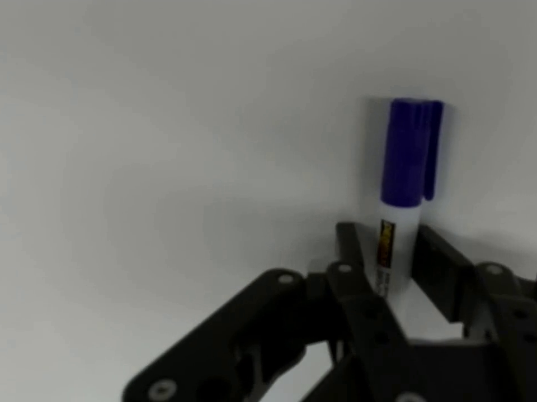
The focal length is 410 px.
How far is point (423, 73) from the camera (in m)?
0.15
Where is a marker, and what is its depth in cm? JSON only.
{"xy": [411, 140], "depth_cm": 14.6}
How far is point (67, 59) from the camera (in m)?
0.15
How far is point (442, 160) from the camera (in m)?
0.16
